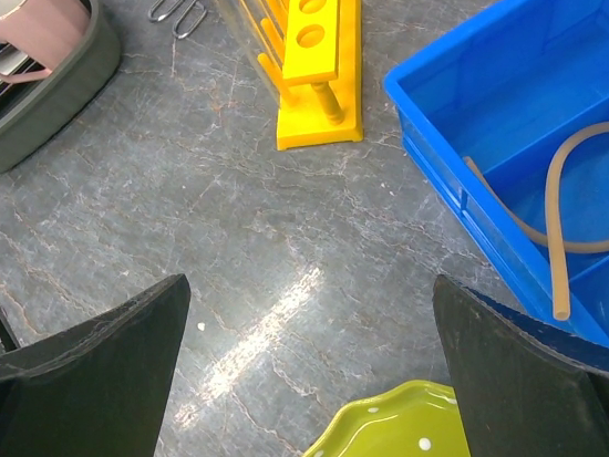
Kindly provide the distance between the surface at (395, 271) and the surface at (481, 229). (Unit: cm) roughly 7.1 cm
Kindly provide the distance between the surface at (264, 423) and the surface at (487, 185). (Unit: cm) roughly 23.5 cm
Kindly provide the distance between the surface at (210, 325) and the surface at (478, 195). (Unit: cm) roughly 23.7 cm
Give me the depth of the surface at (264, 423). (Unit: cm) roughly 32.8 cm
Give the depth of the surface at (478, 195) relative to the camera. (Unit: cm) roughly 24.8 cm
